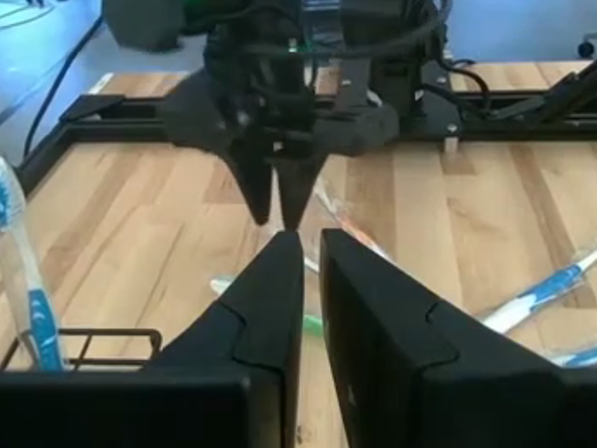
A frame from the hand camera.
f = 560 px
<question>How far is it, along the gripper's heading, from the fingertips to the blue-bristled toothbrush at <0, 179> in cm?</question>
<answer>12.3 cm</answer>
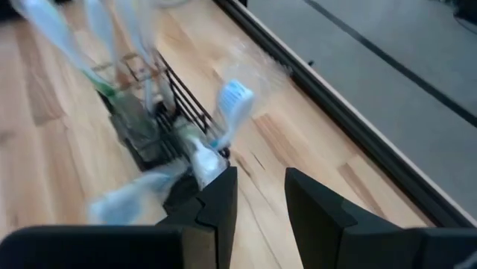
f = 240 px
<question>How far is it, along the gripper's heading, from the fingertips to the toothbrush at <235, 98> in cm?</question>
<answer>2.6 cm</answer>
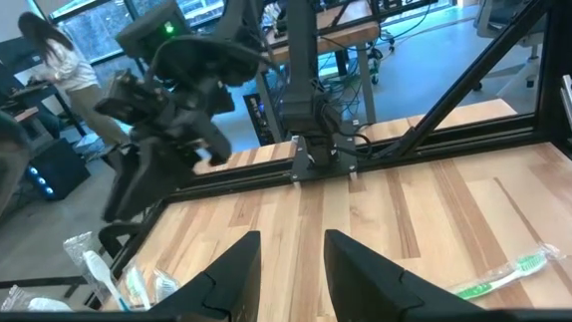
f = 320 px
<question>How far is it, along the gripper's heading, from the fingertips to the green toothbrush at <530, 263> in cm?</question>
<answer>20.8 cm</answer>
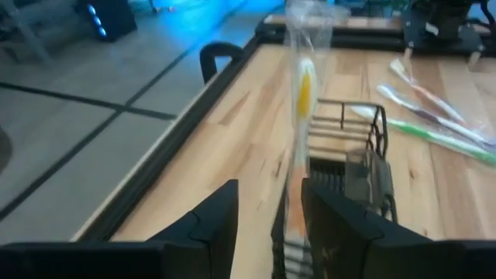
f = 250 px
<question>How far is it, along the gripper's heading, from the fingertips to the toothbrush at <455, 144> in cm?</question>
<answer>19.9 cm</answer>
